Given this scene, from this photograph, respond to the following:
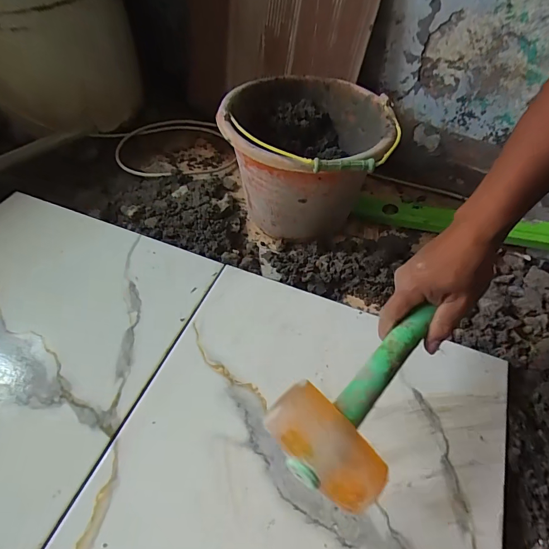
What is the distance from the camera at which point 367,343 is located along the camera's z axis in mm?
485

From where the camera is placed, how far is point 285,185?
0.54m

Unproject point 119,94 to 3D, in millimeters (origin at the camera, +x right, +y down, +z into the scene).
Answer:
(-351, -408, 859)

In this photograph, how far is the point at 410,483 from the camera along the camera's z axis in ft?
1.28

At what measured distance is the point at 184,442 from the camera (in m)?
0.41

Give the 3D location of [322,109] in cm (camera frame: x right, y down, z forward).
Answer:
(8.8, -30.1, 68.9)

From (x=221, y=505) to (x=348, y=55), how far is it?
737 millimetres

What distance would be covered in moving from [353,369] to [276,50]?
0.69 meters

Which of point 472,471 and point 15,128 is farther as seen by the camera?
point 15,128

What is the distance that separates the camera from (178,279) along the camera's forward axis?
54.5cm

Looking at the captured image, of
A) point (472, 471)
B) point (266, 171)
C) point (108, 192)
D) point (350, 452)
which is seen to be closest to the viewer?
point (350, 452)

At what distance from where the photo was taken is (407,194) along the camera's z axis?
765mm

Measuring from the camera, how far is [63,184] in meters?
0.75

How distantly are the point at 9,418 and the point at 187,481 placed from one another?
0.704 feet

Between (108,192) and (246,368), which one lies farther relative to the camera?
(108,192)

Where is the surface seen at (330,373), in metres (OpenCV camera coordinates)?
(0.069, 0.121, 0.463)

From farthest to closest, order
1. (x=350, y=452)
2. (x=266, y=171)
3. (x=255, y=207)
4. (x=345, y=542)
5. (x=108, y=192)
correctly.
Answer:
(x=108, y=192) → (x=255, y=207) → (x=266, y=171) → (x=345, y=542) → (x=350, y=452)

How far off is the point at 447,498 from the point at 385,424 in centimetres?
8.7

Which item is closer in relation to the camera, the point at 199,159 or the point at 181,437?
the point at 181,437

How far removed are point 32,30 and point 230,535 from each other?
824mm

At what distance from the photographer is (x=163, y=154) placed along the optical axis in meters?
0.83

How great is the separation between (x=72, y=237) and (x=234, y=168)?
350 mm

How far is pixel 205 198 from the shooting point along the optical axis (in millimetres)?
698
